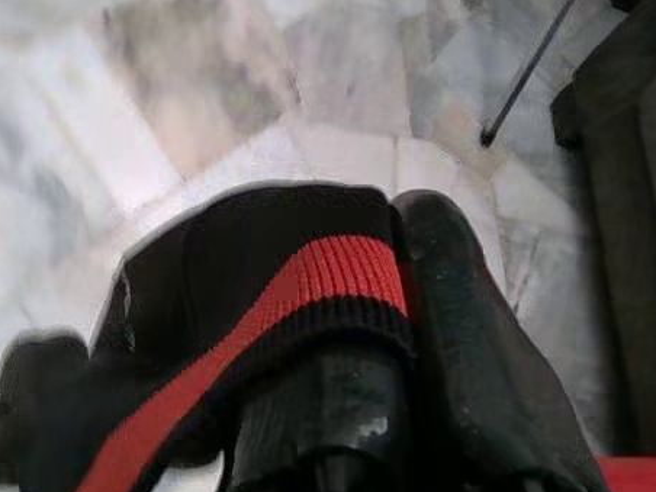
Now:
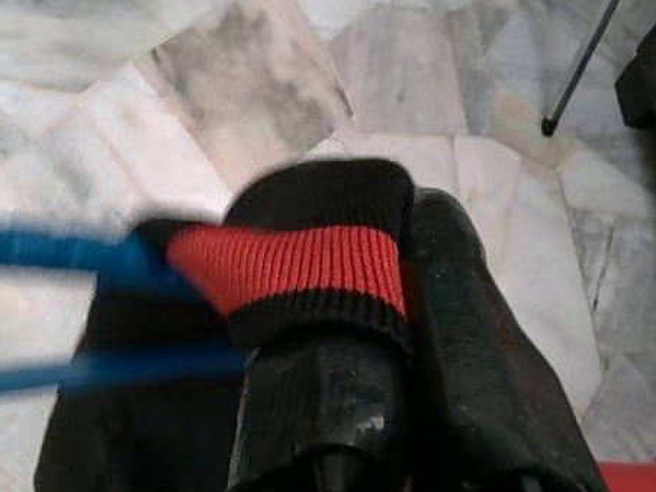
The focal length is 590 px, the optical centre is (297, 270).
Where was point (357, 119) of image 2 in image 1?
[305, 108]
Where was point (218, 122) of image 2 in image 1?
[165, 94]
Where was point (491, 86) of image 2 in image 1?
[436, 93]
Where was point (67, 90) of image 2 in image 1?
[6, 41]
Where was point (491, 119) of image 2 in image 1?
[434, 124]
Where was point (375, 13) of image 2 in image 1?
[331, 7]
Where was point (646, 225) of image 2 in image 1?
[567, 239]
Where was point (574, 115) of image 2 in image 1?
[509, 130]
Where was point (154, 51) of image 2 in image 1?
[105, 14]
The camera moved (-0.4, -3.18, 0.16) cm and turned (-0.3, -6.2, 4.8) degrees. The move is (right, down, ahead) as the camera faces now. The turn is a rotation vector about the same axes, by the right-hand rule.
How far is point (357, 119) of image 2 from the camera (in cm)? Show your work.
In image 1: (305, 108)
Lens distortion: small
Corrected for the turn = (305, 108) rotated by (0.3, 6.2, -4.8) degrees = (355, 101)
Shift in y = 101 - 119 = -18 px
Pixels from centre = 101 - 270 = -169 px
Depth = (focal length * move down - pixels from centre * move ahead) / shift = (590 * (-3.18) - (-169) * 0.16) / (-18) = (-1876.2 - (-27.04)) / (-18) = -1849.16 / (-18) = 102.7 cm
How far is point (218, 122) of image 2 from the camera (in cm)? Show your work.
In image 1: (165, 94)
Lens distortion: small
Corrected for the turn = (165, 94) rotated by (0.3, 6.2, -4.8) degrees = (216, 103)
Shift in y = 103 - 122 = -19 px
Pixels from centre = 103 - 270 = -167 px
Depth = (focal length * move down - pixels from centre * move ahead) / shift = (590 * (-3.18) - (-167) * 0.16) / (-19) = (-1876.2 - (-26.72)) / (-19) = -1849.48 / (-19) = 97.3 cm
